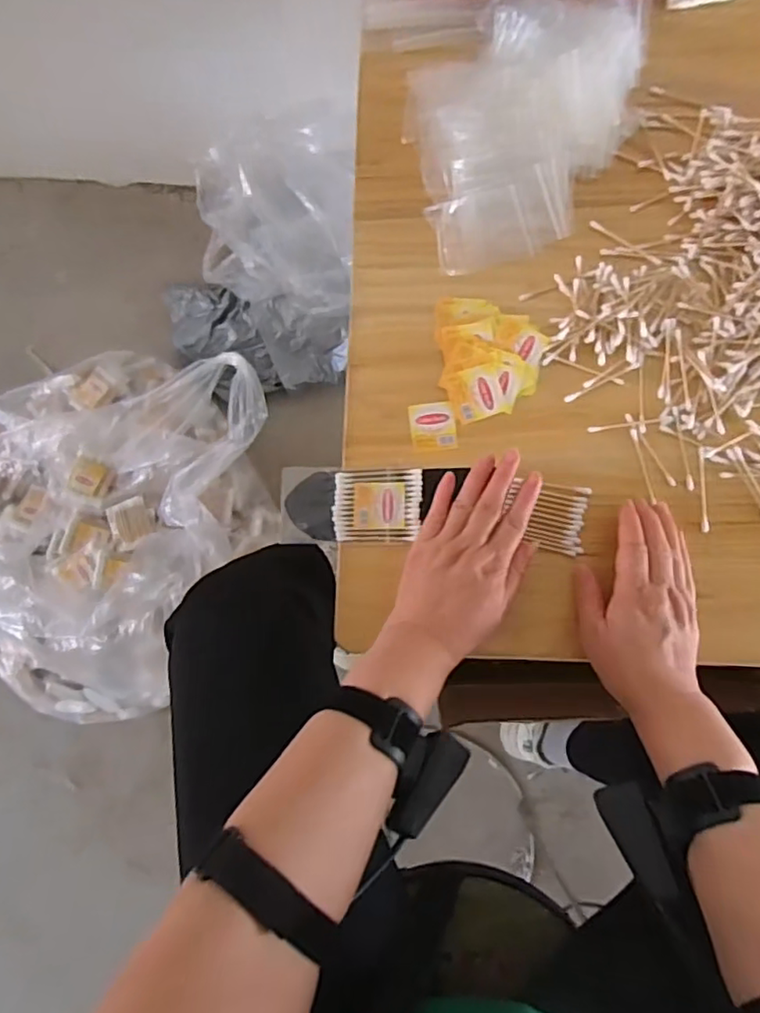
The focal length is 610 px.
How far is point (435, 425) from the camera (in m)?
0.53
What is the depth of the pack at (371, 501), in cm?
51.9
